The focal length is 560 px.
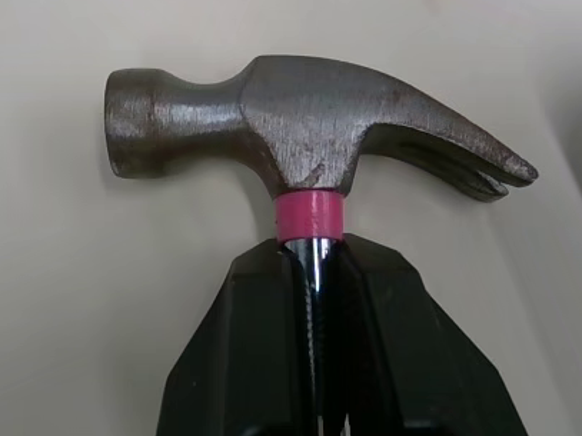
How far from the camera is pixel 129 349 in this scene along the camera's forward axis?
102mm

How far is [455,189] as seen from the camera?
0.117m

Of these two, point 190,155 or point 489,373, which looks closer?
point 489,373

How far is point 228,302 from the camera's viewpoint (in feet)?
0.246

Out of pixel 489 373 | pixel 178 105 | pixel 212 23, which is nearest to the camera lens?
pixel 489 373

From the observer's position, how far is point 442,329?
7.1 cm

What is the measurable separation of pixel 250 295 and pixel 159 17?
0.074m

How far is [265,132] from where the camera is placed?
0.320 ft

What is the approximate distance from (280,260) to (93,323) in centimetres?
4.0

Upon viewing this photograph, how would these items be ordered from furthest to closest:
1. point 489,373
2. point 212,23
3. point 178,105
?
1. point 212,23
2. point 178,105
3. point 489,373

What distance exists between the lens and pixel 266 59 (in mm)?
102

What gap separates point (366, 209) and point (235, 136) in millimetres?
33

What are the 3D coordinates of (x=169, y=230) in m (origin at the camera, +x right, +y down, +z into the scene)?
(-0.024, 0.003, 0.110)

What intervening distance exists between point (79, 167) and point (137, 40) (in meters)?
0.031

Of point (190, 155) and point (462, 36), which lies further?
point (462, 36)

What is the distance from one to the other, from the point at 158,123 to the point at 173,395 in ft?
0.164

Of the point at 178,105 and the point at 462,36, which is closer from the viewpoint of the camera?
the point at 178,105

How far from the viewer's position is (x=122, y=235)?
0.109m

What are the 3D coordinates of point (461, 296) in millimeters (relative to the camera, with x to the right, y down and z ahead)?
(33, 16, 113)

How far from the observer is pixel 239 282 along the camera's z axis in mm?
79

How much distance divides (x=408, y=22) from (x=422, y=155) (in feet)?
0.110

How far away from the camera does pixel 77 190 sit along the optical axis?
0.360ft

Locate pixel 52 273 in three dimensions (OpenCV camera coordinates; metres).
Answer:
(-0.046, 0.011, 0.105)
